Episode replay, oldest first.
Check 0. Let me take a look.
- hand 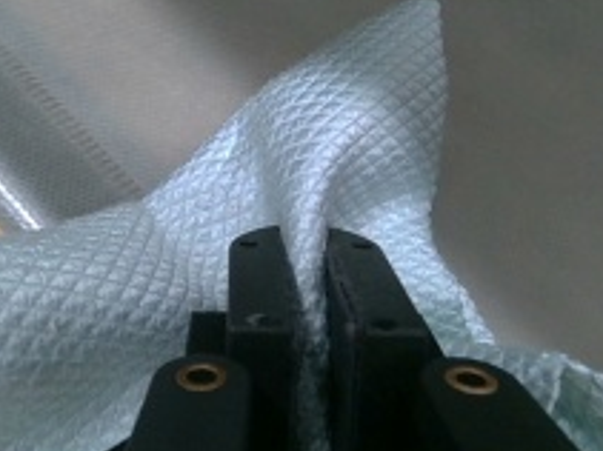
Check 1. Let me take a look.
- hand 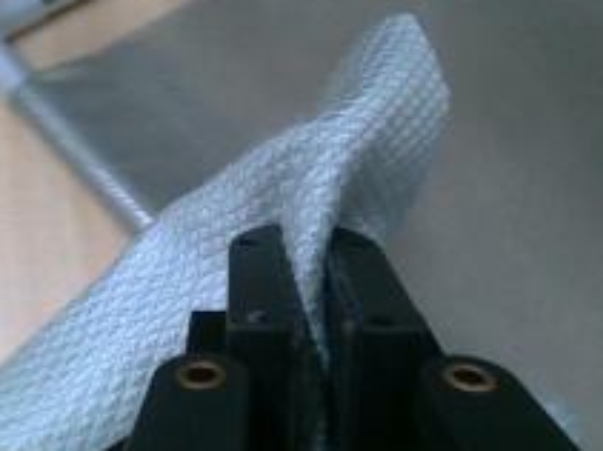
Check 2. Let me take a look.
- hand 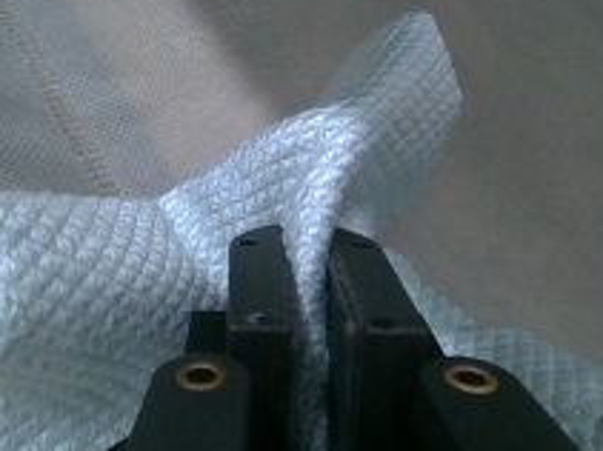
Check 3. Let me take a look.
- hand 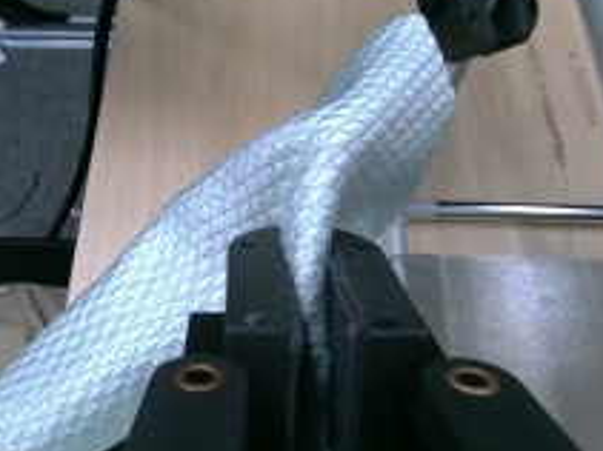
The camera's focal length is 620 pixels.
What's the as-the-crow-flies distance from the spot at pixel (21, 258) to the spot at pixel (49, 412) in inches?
17.3 inches
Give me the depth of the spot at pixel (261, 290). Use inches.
3.2 inches
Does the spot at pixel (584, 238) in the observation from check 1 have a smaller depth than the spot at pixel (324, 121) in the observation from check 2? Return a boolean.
false
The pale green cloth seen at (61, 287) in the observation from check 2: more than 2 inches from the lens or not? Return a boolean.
true
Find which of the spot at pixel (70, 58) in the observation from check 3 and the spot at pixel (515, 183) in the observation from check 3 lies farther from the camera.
the spot at pixel (70, 58) in the observation from check 3
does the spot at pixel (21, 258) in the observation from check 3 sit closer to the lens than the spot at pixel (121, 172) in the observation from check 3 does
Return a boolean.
false
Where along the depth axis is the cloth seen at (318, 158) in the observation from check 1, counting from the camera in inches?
3.7 inches
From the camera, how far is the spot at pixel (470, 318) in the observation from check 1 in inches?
6.0 inches
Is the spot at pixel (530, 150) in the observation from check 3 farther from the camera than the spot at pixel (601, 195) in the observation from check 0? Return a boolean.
true
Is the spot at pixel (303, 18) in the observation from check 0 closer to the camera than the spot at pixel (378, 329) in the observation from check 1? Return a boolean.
false
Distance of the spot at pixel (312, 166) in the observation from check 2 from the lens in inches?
4.0 inches
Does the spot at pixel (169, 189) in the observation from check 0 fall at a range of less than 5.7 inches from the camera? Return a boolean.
true
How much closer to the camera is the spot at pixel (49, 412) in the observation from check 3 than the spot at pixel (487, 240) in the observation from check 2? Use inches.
2.2 inches
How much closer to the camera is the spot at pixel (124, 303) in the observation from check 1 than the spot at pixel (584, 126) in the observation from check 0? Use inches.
3.0 inches
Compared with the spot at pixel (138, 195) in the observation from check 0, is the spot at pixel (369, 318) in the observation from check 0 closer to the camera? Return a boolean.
true
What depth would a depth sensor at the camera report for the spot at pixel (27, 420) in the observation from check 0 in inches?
3.3 inches
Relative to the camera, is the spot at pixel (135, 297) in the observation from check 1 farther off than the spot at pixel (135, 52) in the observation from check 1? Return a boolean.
false
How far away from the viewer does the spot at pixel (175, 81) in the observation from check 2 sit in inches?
5.6 inches
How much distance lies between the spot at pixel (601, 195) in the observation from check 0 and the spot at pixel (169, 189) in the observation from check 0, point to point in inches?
4.2 inches
